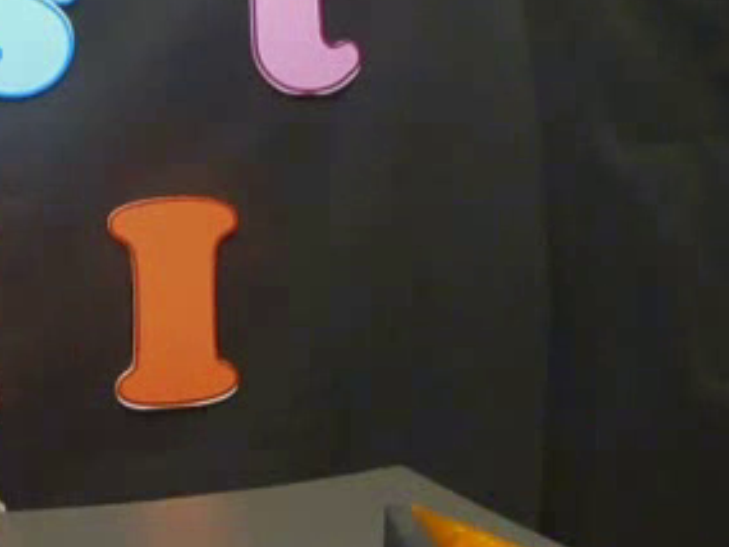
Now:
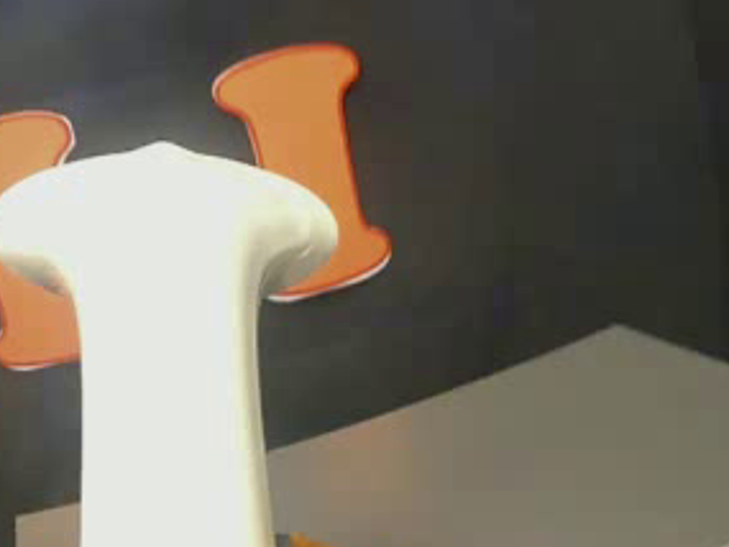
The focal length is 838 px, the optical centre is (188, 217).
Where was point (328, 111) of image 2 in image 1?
[203, 255]
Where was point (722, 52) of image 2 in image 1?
[576, 245]
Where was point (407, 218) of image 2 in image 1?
[257, 358]
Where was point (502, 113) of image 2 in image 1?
[355, 274]
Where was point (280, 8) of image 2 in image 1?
[180, 160]
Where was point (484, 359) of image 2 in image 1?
[299, 486]
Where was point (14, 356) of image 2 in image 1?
out of view
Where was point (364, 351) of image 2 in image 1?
[199, 463]
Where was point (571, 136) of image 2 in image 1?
[415, 303]
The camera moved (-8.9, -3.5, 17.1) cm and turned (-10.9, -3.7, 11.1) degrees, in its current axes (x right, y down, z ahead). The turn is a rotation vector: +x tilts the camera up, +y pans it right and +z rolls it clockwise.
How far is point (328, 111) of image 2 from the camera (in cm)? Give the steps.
Match in image 1: (203, 255)
Lens distortion: too large to triangulate
Depth ≈ 100.0 cm
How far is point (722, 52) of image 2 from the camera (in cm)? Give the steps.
Match in image 1: (576, 245)
Lens distortion: too large to triangulate
Depth ≈ 100.0 cm
